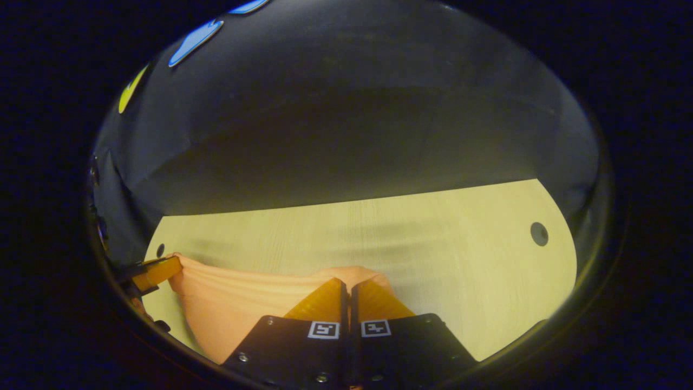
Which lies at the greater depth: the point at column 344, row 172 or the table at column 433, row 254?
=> The point at column 344, row 172.
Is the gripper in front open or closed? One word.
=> Closed
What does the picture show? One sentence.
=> A fisheye view of a gripper with orange fingers at a pale wooden table, with a peach-coloured cloth stretched between it and another orange-tipped gripper on the left.
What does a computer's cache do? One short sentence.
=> It keeps frequently used data close at hand so it can be accessed faster.
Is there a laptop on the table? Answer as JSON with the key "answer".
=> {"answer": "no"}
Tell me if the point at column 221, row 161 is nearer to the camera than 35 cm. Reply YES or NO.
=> YES.
